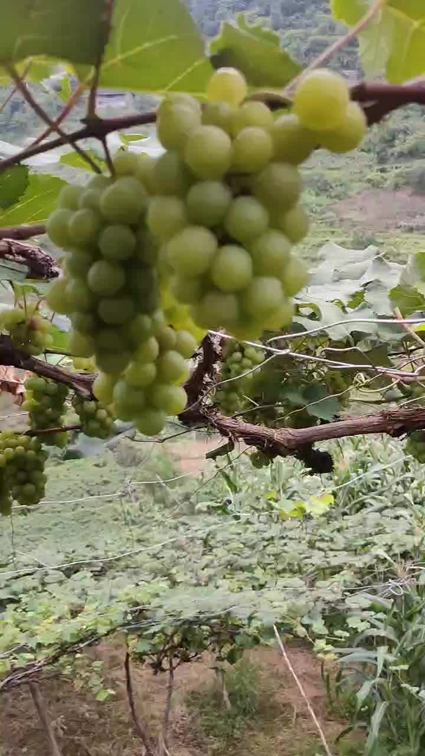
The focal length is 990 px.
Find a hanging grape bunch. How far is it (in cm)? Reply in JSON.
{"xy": [118, 297], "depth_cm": 59.2}
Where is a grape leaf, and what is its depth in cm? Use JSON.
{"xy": [254, 54], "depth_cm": 57.8}
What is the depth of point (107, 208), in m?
0.556
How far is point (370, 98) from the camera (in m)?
0.548
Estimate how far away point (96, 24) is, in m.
0.558
